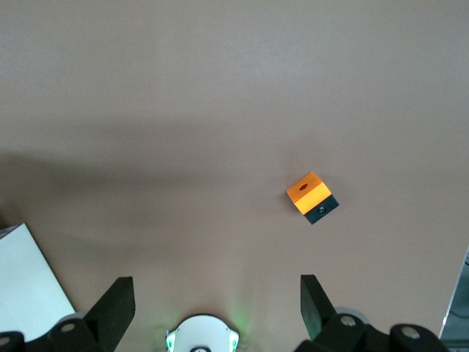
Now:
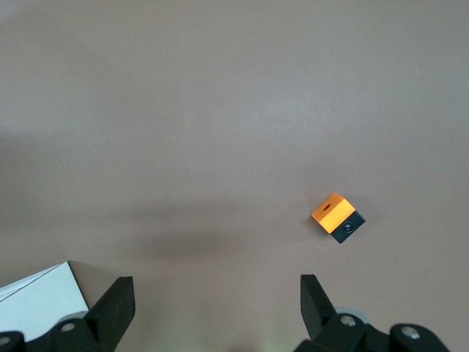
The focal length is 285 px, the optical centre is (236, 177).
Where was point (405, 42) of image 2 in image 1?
[411, 15]
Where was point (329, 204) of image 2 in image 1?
[306, 184]
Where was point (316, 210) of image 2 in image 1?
[292, 188]
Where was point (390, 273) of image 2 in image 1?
[352, 248]
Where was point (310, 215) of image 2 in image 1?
[285, 192]
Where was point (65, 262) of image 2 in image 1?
[22, 224]
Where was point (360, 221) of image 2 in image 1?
[333, 205]
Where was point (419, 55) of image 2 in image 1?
[422, 32]
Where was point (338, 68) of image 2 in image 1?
[335, 37]
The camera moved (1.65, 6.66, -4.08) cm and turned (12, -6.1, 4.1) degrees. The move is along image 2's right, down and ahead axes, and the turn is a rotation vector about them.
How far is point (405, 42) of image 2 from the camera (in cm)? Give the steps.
Match in image 1: (411, 15)
Lens distortion: small
With the camera's turn undone = (411, 15) rotated by (-12, 6.1, -4.1) degrees = (426, 66)
Parallax in y = 66 - 42 = 24 px
Pixels from centre = 66 - 177 = -111 px
Depth = (focal length · move down - pixels from centre · move ahead) / parallax = (285 · 6.66 - (-111) · (-4.08)) / 24 = (1898.1 - 452.88) / 24 = 1445.22 / 24 = 60.2 cm
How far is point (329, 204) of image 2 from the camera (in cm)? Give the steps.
Match in image 1: (306, 184)
Lens distortion: small
With the camera's turn undone = (306, 184) rotated by (-12, 6.1, -4.1) degrees = (344, 240)
Parallax in y = 240 - 204 = 36 px
Pixels from centre = 240 - 177 = 63 px
Depth = (focal length · move down - pixels from centre · move ahead) / parallax = (285 · 6.66 - 63 · (-4.08)) / 36 = (1898.1 - (-257.04)) / 36 = 2155.14 / 36 = 59.9 cm
